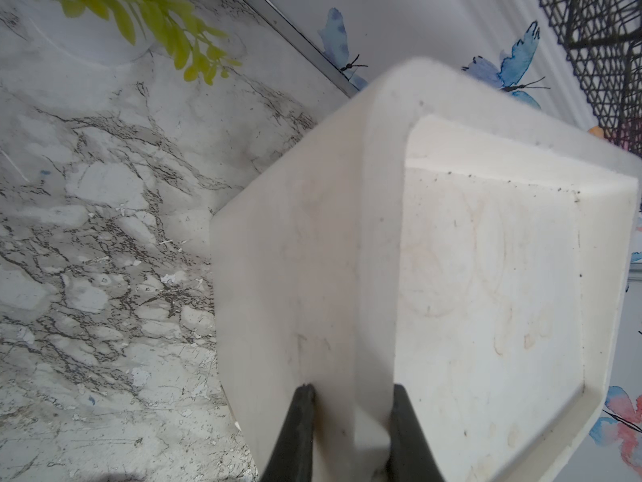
**Estimate the distance from the camera to the spot at column 527, row 95. Give it in centimeters. Return JSON.**
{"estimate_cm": 34.7}

**Is the spot at column 284, row 311 nearer to the camera than the drawer box seen at column 492, row 271, or the other way round? Return JSON.**
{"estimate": "spot at column 284, row 311"}

**Please tell me the depth of the spot at column 287, row 448 as seen from the camera. Give it in centimeters. Return JSON.**
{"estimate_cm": 6.7}

